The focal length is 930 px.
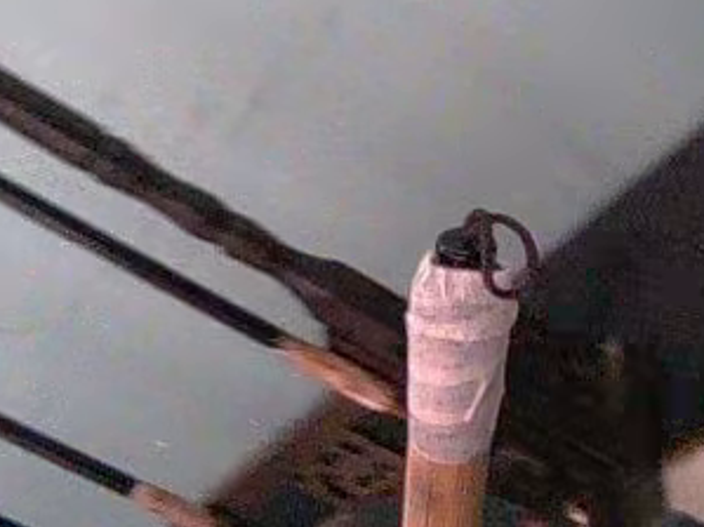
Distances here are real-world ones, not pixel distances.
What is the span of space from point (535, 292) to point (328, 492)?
16.0 cm

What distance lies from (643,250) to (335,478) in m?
0.159

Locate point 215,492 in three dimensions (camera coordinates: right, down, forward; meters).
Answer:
(-0.052, 0.089, 0.365)

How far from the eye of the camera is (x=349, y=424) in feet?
1.027

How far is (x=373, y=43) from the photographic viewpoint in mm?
399

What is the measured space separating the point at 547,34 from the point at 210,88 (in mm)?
157

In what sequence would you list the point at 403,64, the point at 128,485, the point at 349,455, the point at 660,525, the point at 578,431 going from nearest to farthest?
the point at 660,525 < the point at 578,431 < the point at 349,455 < the point at 128,485 < the point at 403,64

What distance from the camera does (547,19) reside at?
1.232ft

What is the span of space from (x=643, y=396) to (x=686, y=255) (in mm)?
68

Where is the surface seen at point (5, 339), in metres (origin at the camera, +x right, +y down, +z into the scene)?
(-0.222, 0.049, 0.609)

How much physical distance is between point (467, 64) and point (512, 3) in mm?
35

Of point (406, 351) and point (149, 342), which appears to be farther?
point (149, 342)

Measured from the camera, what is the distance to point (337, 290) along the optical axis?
0.266 m

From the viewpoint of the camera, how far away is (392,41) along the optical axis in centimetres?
39.7

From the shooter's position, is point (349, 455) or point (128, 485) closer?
point (349, 455)

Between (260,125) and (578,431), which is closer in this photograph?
(578,431)

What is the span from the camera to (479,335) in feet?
0.426

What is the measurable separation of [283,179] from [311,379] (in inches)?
6.47

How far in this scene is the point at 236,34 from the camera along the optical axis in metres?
0.408

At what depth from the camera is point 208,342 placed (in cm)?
57.3

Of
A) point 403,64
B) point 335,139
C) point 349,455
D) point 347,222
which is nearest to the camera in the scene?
point 349,455

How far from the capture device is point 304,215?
1.580 feet

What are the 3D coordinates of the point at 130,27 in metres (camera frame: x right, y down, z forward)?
(-0.099, -0.106, 0.415)
